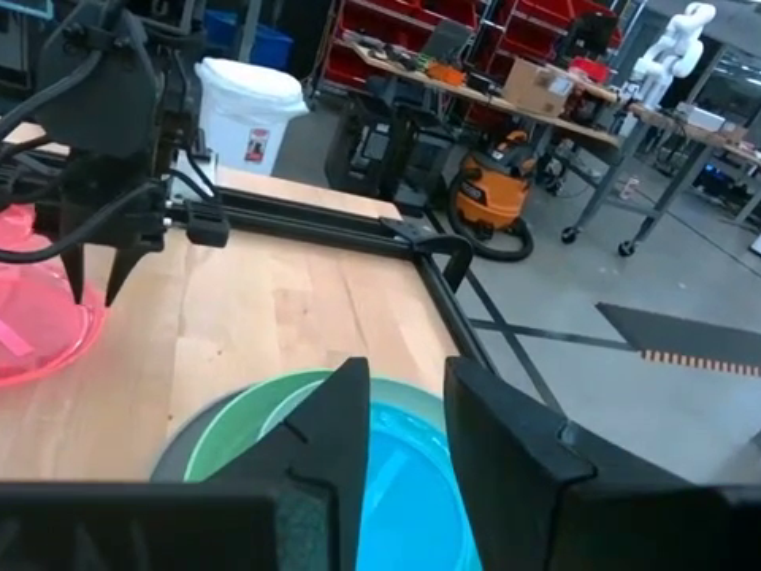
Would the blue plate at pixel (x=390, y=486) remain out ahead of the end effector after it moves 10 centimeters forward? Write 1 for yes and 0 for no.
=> 1
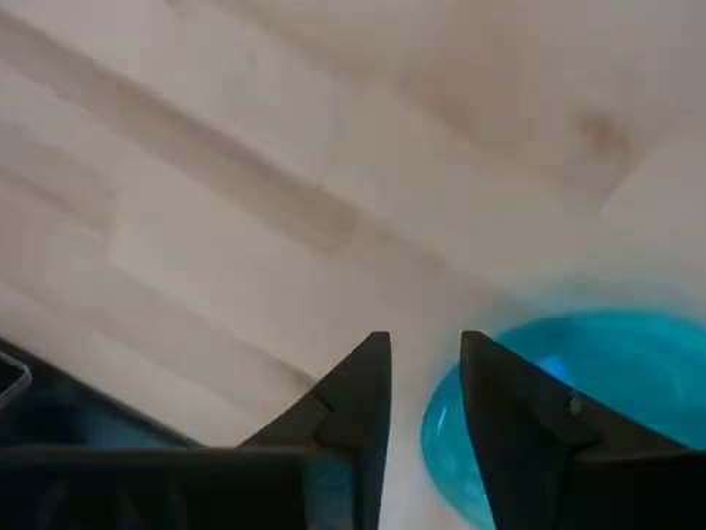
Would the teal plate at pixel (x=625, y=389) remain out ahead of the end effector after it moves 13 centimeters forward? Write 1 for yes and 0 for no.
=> 0
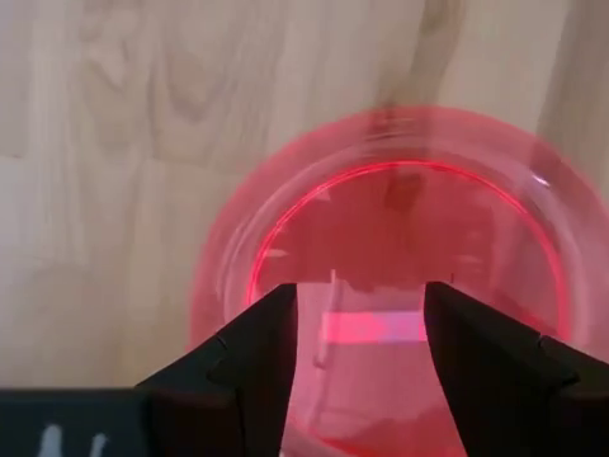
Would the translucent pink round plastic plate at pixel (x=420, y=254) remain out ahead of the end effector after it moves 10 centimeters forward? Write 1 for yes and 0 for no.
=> 0
